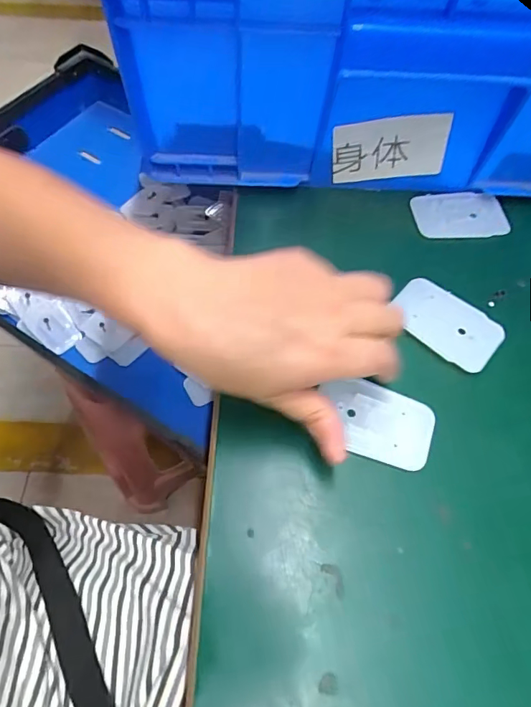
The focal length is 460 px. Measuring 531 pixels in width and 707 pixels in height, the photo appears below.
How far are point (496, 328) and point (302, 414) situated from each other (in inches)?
6.04

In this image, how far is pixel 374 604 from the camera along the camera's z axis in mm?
225

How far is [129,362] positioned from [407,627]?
464 millimetres

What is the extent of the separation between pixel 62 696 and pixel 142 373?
1.189ft

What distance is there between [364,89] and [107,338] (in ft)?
1.432

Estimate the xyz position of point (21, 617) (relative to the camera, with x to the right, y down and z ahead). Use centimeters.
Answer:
(-16.2, 17.5, 30.9)

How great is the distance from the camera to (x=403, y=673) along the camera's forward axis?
0.698ft

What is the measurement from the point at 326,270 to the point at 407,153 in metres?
0.170

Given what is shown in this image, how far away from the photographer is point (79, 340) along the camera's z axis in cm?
60.2

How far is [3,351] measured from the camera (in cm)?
111.8

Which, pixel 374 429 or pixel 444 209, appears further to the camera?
pixel 444 209

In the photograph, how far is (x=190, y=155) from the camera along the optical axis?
0.344 metres

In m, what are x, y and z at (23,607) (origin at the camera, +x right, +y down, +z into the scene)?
(-0.163, 0.171, 0.313)

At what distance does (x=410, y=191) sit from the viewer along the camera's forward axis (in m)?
0.369

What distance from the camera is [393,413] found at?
272 millimetres

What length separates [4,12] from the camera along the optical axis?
7.128ft

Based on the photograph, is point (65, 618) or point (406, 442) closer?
point (406, 442)

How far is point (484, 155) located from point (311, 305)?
219mm

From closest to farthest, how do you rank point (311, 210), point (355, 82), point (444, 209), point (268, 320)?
point (268, 320), point (355, 82), point (444, 209), point (311, 210)

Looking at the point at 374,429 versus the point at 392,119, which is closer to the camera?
the point at 374,429

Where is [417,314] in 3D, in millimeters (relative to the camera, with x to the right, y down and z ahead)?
(99, -25, 301)

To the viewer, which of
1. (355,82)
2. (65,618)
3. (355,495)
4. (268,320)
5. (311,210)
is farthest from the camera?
(311,210)

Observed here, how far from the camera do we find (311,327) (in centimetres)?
21.3
